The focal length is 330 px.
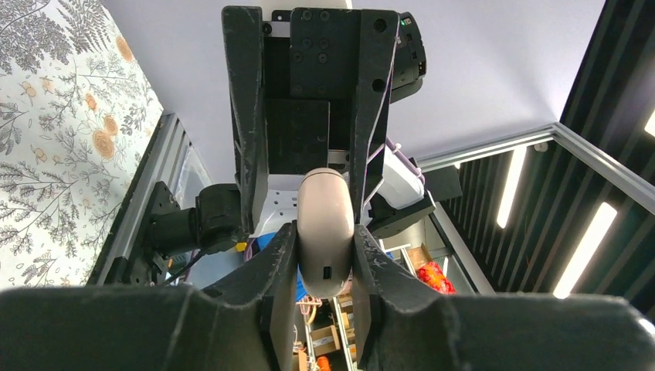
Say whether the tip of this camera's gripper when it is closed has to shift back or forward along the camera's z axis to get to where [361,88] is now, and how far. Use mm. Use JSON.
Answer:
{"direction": "forward", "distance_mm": 27}

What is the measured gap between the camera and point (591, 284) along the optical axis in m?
2.793

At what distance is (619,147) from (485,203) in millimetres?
1980

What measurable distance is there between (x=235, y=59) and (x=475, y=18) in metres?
0.678

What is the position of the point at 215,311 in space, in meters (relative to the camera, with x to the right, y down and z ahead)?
(-0.014, 0.016, 0.042)

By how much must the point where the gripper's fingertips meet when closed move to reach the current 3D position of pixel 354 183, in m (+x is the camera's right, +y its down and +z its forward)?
(0.014, -0.021, 0.009)

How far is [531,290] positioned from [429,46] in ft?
12.320

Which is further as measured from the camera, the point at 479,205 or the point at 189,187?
the point at 479,205

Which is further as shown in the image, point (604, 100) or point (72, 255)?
point (604, 100)

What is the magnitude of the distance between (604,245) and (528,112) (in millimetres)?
2377

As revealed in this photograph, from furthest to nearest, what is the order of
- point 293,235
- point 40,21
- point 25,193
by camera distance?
point 40,21
point 25,193
point 293,235

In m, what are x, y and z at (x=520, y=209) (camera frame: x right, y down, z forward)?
(1.997, 0.208, 3.431)

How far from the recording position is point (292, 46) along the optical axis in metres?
0.194

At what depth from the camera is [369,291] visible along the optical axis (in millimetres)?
78

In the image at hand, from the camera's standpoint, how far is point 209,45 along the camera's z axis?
0.631 metres

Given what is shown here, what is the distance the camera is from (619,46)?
196.3 centimetres

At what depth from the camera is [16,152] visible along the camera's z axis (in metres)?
0.299

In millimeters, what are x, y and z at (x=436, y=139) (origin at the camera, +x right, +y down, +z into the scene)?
(285, -131, 876)

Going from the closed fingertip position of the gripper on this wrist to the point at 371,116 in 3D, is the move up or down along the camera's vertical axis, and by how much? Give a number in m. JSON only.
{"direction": "up", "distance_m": 0.056}

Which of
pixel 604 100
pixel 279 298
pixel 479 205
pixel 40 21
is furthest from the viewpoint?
pixel 479 205

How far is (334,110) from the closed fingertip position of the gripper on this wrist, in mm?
99

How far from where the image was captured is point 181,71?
0.650m

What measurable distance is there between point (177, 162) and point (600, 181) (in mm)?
2898

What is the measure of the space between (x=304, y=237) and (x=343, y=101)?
4.57 inches

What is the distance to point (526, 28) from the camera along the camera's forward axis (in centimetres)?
71.3

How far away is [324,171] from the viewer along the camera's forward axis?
0.137 m

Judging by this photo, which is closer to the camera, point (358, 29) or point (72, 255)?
point (358, 29)
